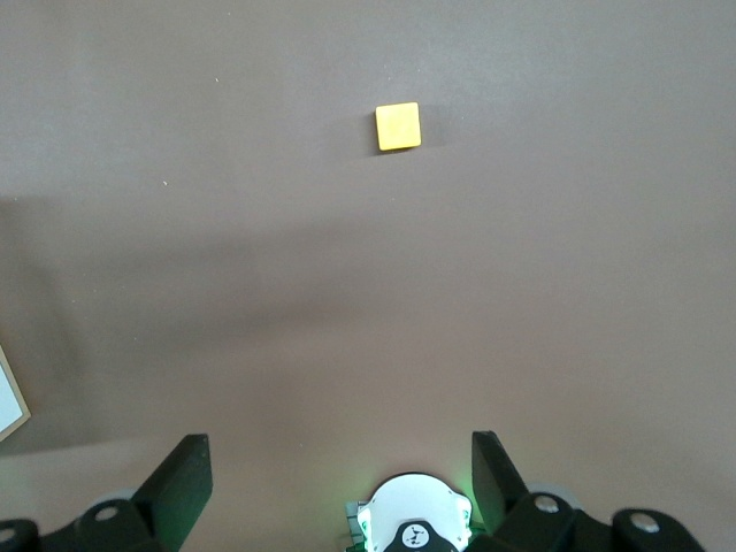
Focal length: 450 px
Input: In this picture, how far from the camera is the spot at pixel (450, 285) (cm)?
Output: 63.1 cm
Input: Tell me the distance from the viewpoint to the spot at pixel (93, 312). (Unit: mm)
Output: 648 mm
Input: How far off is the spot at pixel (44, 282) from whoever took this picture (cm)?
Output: 63.5 cm
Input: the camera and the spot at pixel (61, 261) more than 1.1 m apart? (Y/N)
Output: N
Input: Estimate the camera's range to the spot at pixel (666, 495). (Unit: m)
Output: 0.731 m
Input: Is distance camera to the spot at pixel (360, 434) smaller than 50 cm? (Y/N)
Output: N
